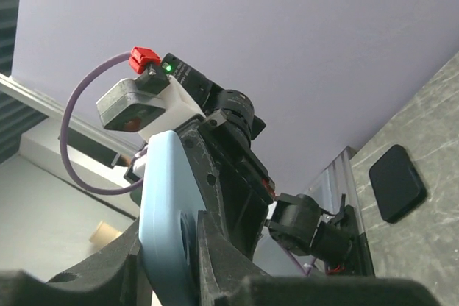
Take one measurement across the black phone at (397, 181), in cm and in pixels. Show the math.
Physical span ≈ 7.8 cm
Edges: (374, 194), (417, 172)
Span in the image = √((417 − 374)² + (194 − 172)²) = 48 px
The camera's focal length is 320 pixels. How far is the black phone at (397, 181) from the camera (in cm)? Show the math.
Distance = focal length × physical span ÷ span in the image = 320 × 7.8 ÷ 48 = 52.0 cm
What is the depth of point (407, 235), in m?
0.452
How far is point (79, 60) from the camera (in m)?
0.811
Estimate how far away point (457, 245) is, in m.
0.370
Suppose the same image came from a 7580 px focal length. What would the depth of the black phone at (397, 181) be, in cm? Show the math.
Distance = focal length × physical span ÷ span in the image = 7580 × 7.8 ÷ 48 = 1231.8 cm
